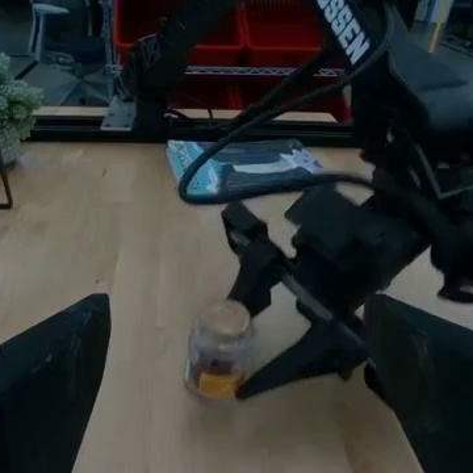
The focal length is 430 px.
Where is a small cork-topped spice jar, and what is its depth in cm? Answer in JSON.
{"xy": [221, 330], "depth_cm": 24.8}
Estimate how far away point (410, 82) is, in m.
0.27
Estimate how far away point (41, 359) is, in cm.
7.2
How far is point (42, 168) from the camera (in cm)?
59.8
